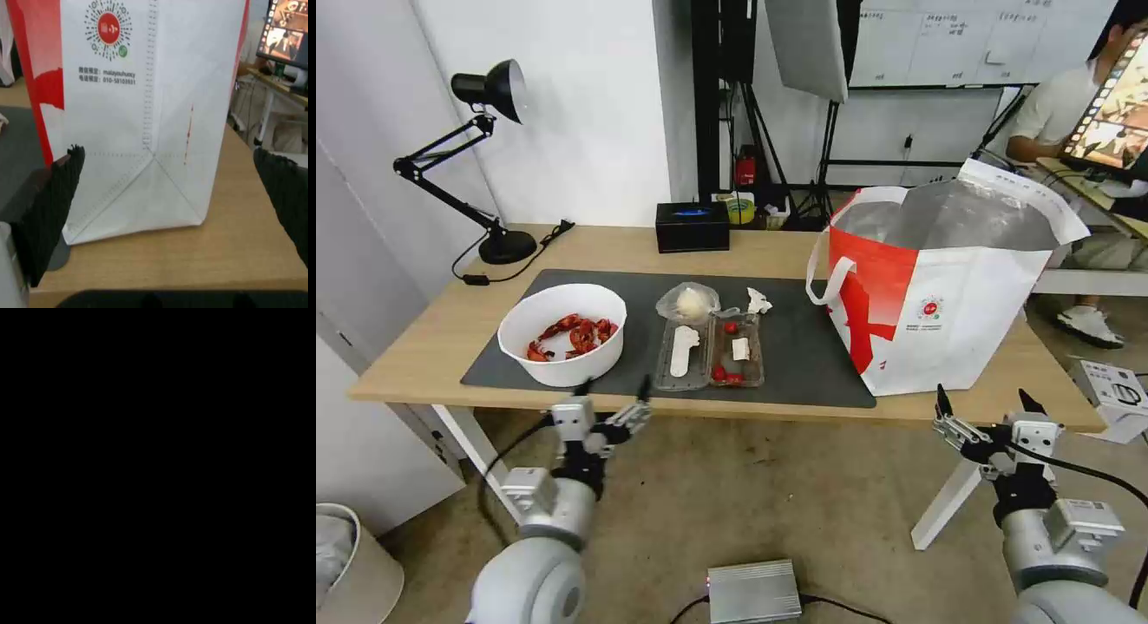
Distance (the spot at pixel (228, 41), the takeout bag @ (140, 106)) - 11 cm
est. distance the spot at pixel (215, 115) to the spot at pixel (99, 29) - 15 cm
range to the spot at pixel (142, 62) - 22 cm
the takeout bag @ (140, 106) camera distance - 23 cm
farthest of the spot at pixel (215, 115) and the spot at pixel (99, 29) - The spot at pixel (215, 115)
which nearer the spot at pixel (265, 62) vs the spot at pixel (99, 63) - The spot at pixel (99, 63)
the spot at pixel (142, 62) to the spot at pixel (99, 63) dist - 4 cm
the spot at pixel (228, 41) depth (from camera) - 23 cm
